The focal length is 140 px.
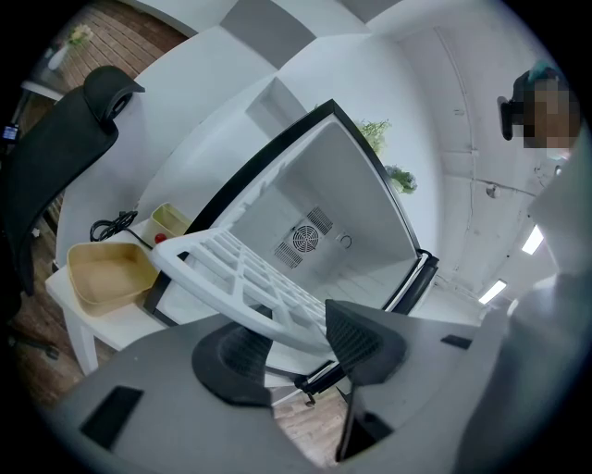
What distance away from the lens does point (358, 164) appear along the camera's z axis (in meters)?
0.212

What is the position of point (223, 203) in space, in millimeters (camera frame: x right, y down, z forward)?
(-86, -38, 153)

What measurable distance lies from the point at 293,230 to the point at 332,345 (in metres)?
0.324

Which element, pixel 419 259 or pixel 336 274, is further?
pixel 336 274

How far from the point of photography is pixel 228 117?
0.450 m

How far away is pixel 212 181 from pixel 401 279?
2.421 feet

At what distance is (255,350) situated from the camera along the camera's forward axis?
0.240ft

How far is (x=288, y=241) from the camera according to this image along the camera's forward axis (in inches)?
15.53

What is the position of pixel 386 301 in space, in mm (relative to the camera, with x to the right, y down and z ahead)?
(209, 154, 273)

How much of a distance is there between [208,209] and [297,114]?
0.625 meters

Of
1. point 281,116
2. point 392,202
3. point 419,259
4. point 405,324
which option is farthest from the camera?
point 281,116

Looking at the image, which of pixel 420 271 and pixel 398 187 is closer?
pixel 420 271

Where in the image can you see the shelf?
[244, 268]

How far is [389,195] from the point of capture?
21.9 cm

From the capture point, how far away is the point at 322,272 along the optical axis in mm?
448

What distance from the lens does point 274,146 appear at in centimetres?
15.6

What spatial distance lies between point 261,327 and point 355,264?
1.340ft

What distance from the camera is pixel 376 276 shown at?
335mm
